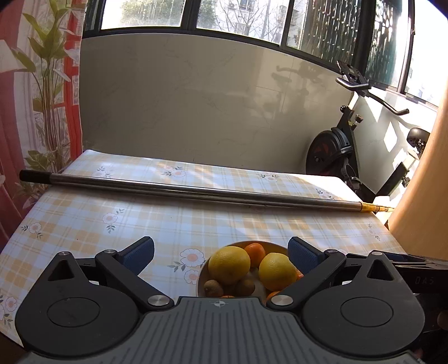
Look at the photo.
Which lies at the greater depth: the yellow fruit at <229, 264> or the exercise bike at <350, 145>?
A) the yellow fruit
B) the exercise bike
B) the exercise bike

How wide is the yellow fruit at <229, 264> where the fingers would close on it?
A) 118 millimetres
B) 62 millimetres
B) 62 millimetres

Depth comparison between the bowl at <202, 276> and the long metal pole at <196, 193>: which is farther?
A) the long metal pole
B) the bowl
A) the long metal pole

